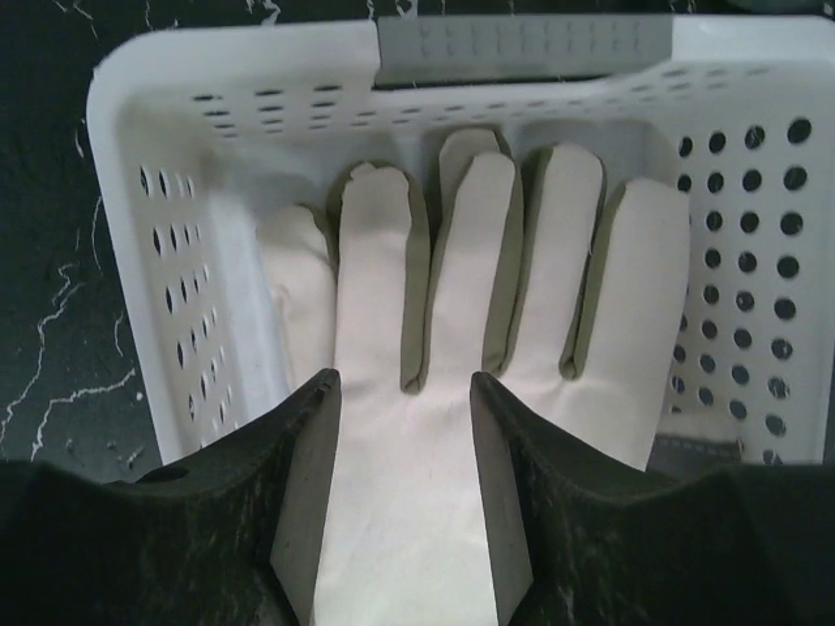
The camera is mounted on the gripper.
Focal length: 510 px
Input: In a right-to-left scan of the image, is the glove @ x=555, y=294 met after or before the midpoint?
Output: before
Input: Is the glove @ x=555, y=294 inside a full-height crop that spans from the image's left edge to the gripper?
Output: no
